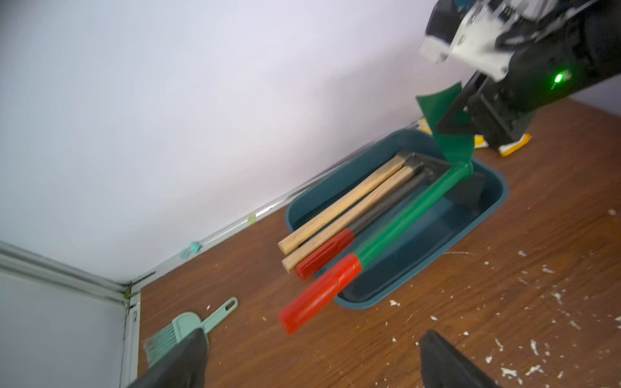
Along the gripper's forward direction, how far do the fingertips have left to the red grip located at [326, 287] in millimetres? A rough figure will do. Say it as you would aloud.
one hundred fifteen millimetres
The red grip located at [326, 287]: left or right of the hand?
right
